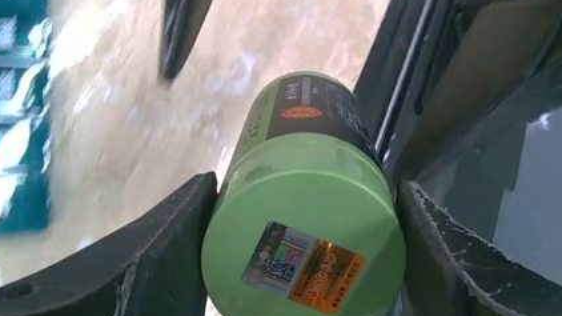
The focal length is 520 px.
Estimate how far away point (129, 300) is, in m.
0.081
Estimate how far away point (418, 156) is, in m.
0.182
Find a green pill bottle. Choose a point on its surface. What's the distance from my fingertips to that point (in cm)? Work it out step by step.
Where the fingertips would meet: pixel (307, 188), depth ≈ 14.8 cm
Green pill bottle: pixel (302, 255), depth ≈ 12.3 cm
Forward = object depth - fingertip depth = 12.3 - 14.8 = -2.5 cm
Right of the fingertips ≈ 0.0 cm
Down from the fingertips ≈ 1.2 cm
Straight-line distance = √(forward² + right² + down²) = √((-2.5)² + 0.0² + 1.2²) = 2.8 cm
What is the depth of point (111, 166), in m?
0.288
